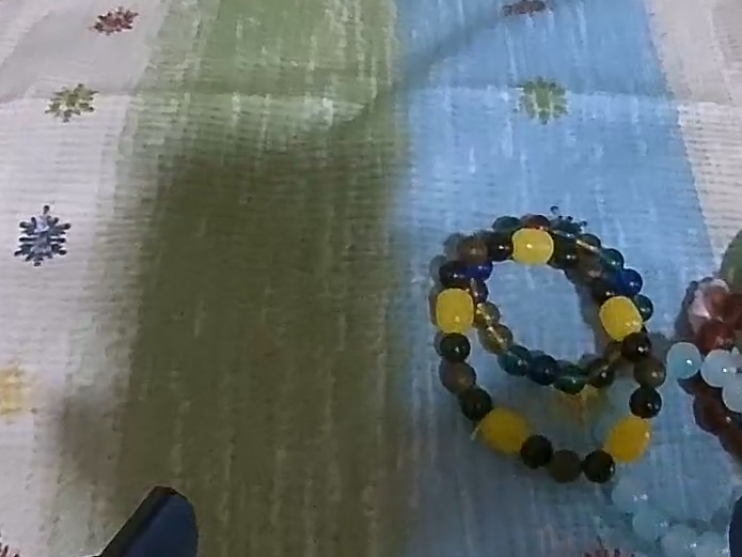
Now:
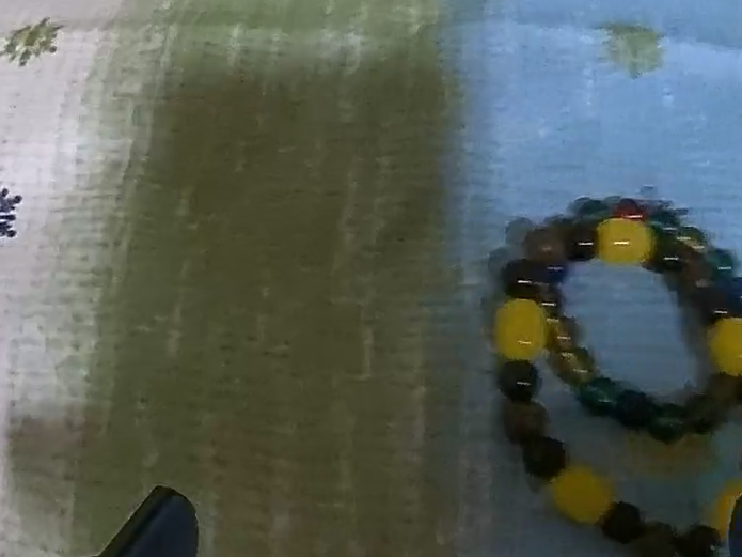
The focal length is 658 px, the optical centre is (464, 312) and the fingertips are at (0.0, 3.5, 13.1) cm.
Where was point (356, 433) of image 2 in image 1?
[335, 387]
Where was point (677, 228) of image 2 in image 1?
[577, 235]
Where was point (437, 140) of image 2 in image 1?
[391, 178]
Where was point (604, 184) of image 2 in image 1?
[521, 205]
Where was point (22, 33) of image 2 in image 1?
[64, 95]
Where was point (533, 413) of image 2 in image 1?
[465, 371]
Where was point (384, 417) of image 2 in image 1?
[356, 376]
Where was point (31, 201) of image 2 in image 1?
[79, 227]
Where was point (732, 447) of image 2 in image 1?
[622, 395]
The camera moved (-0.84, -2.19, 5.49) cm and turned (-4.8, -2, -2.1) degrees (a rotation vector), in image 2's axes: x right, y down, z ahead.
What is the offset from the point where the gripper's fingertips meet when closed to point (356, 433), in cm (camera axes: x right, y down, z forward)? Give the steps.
In image 1: (335, 387)
Lens distortion: small
Corrected for the turn = (335, 387) rotated by (4.8, 2, 2.1) degrees = (358, 327)
Disparity in y = 327 - 433 = -106 px
Pixels from centre = 327 - 312 = 15 px
Depth = (focal length * move down - pixels from centre * move ahead) / disparity = (658 * (-2.19) - 15 * 5.49) / (-106) = (-1441.02 - 82.35) / (-106) = -1523.37 / (-106) = 14.4 cm
Right of the camera = (x - centre x) * depth / focal length = (356 - 464) * 14.4 / 658 = -2.4 cm
Down from the camera = (y - centre y) * depth / focal length = (433 - 312) * 14.4 / 658 = 2.6 cm
Offset = (right, down, depth) - fingertips = (-2.4, 2.6, 14.4) - (0.0, 3.5, 13.1) = (-2.4, -0.9, 1.3) cm
If I closed now, would that point be between the fingertips? maybe
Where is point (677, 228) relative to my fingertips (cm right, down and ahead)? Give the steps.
In image 1: (577, 235)
Lens distortion: too large to triangulate
Depth ~ 16.9 cm
Right of the camera ~ 5.7 cm
Down from the camera ~ -2.3 cm
Offset = (right, down, depth) - fingertips = (5.7, -2.3, 16.9) - (0.0, 3.5, 13.1) = (5.7, -5.8, 3.8) cm
If I closed now, would that point be between the fingertips? no
